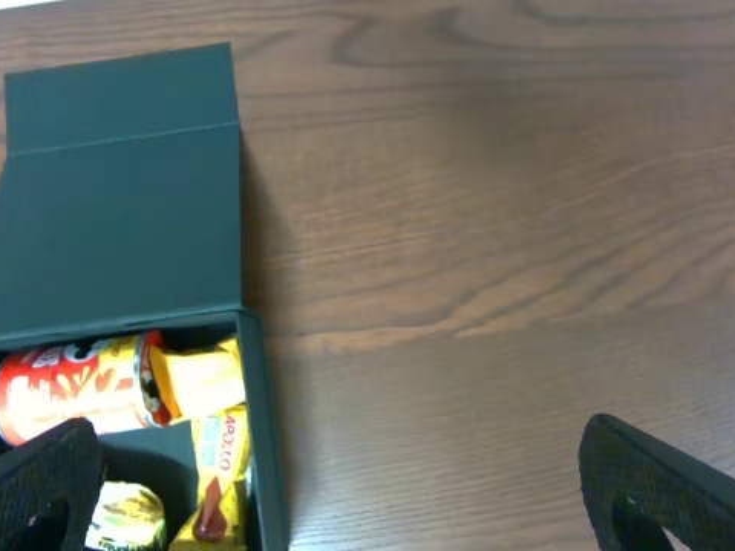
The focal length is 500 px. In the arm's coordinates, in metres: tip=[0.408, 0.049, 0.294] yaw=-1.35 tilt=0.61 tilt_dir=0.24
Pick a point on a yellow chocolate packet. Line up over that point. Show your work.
Yellow chocolate packet: at (222, 467)
Going straight down, the gripper lands at: (339, 387)
Gap right in the picture ≈ -0.084 m
Gap up in the picture ≈ -0.057 m
Picture right, in the arm's axes = (cos(yaw), sin(yaw)) = (cos(-1.35), sin(-1.35)) = (0.219, -0.976)
Picture up, in the arm's axes = (-sin(yaw), cos(yaw)) = (0.976, 0.219)
Move = gap right · picture right + gap up · picture up = -0.084 · (0.219, -0.976) + (-0.057) · (0.976, 0.219) = (-0.074, 0.070) m
New position = tip + move = (0.408, 0.049) + (-0.074, 0.070) = (0.334, 0.119) m
Length of the move = √((-0.074)² + 0.070²) = 0.102 m
Lined up already (within 0.02 m)? 0.102 ≥ 0.02, so no
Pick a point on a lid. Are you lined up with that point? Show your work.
Lid: at (107, 251)
Going straight down, the gripper lands at: (339, 387)
Gap right in the picture ≈ -0.165 m
Gap up in the picture ≈ 0.094 m
Picture right, in the arm's axes = (cos(yaw), sin(yaw)) = (cos(-1.35), sin(-1.35)) = (0.219, -0.976)
Picture up, in the arm's axes = (-sin(yaw), cos(yaw)) = (0.976, 0.219)
Move = gap right · picture right + gap up · picture up = -0.165 · (0.219, -0.976) + 0.094 · (0.976, 0.219) = (0.056, 0.182) m
New position = tip + move = (0.408, 0.049) + (0.056, 0.182) = (0.464, 0.231) m
Length of the move = √(0.056² + 0.182²) = 0.190 m
Lined up (within 0.02 m)? 0.190 ≥ 0.02, so no
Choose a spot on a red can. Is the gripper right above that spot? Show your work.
Red can: at (58, 383)
Going straight down, the gripper lands at: (339, 387)
Gap right in the picture ≈ -0.185 m
Gap up in the picture ≈ 0.003 m
Picture right, in the arm's axes = (cos(yaw), sin(yaw)) = (cos(-1.35), sin(-1.35)) = (0.219, -0.976)
Picture up, in the arm's axes = (-sin(yaw), cos(yaw)) = (0.976, 0.219)
Move = gap right · picture right + gap up · picture up = -0.185 · (0.219, -0.976) + 0.003 · (0.976, 0.219) = (-0.038, 0.181) m
New position = tip + move = (0.408, 0.049) + (-0.038, 0.181) = (0.370, 0.230) m
Length of the move = √((-0.038)² + 0.181²) = 0.185 m
Lined up (within 0.02 m)? 0.185 ≥ 0.02, so no
